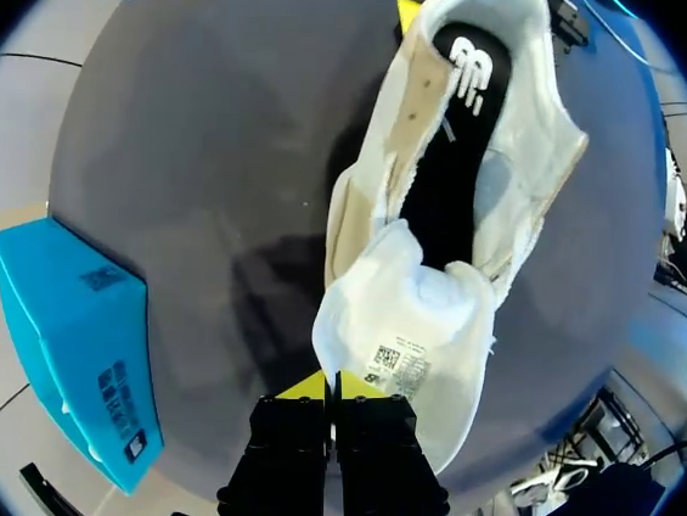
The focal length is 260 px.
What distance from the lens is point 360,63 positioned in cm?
16.0

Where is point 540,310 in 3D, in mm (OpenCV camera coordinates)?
(191, 47, 191)

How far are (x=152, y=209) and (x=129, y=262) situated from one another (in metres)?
0.07

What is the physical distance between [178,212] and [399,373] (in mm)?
217

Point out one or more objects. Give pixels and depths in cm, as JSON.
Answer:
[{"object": "white tongue", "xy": [406, 327], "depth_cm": 10.4}, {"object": "black insole", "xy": [454, 132], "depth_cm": 14.1}]

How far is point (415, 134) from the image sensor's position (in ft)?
0.30

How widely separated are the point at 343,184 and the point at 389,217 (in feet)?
0.21

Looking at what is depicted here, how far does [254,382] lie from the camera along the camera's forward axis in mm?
227

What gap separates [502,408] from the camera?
217 mm

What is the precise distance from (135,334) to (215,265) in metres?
0.14

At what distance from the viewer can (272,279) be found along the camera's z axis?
202 millimetres

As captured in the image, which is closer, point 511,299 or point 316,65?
point 316,65

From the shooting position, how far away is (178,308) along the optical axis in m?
0.22

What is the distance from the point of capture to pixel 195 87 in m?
0.17

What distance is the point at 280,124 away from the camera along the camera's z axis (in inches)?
6.90

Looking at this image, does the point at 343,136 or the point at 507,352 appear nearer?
the point at 343,136

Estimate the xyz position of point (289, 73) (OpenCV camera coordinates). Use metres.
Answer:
(-0.041, -0.149, 0.165)

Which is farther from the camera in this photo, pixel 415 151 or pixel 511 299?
pixel 511 299
